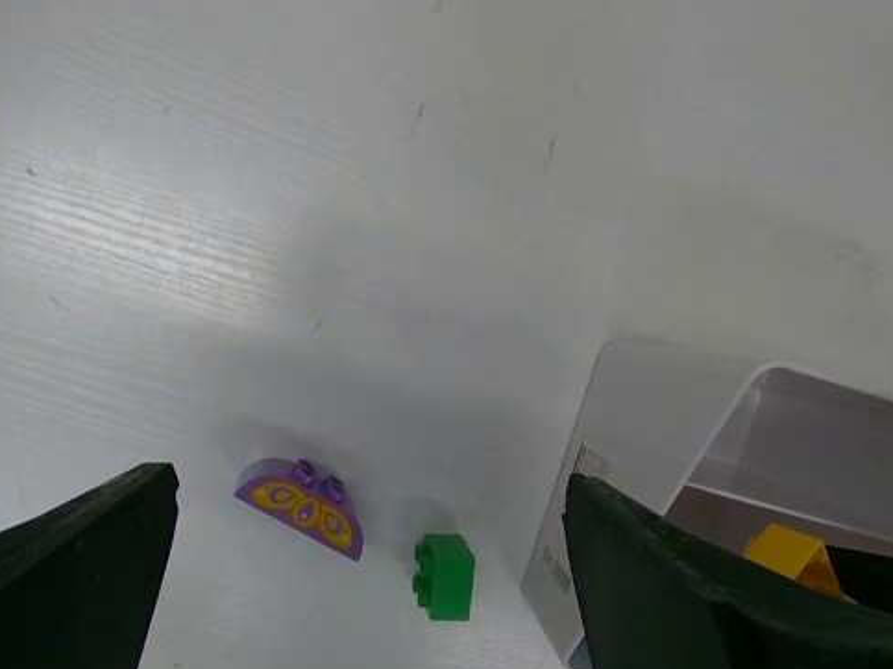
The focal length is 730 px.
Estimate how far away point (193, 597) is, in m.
0.354
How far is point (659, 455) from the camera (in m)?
0.275
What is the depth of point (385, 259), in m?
0.339
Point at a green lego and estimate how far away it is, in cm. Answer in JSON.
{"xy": [442, 583], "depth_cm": 33.6}
